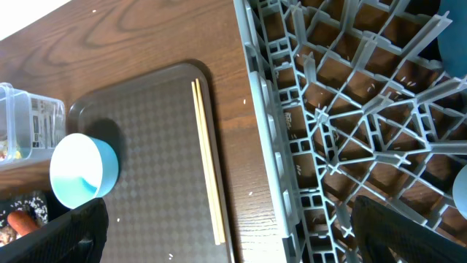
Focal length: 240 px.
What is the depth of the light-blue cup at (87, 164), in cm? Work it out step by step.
True size ≈ 11.9 cm
Edge pixels: (50, 180), (114, 153)
Size in the image = √((114 − 50)² + (180 − 153)²) = 69 px
Distance from the camera = focal length × true size ÷ size in the image = 240 × 11.9 ÷ 69 = 41.4 cm
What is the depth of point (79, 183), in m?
0.418
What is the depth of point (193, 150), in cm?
36.0
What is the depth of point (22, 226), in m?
0.447
